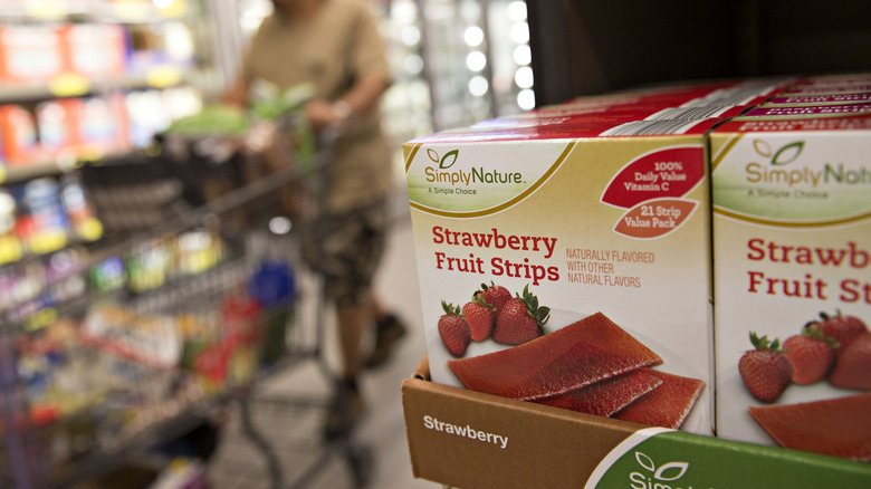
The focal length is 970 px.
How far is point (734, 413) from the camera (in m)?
1.134
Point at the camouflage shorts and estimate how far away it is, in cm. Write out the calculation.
Location: (347, 251)
Edges: (329, 299), (366, 205)
Apparent span = √((366 - 329)² + (299 - 205)²) = 101 px
True span ≈ 40.0 cm
Depth = focal length × true span / apparent span = 970 × 40.0 / 101 = 384.2 cm
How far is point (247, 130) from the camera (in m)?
3.270
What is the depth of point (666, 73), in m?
1.895
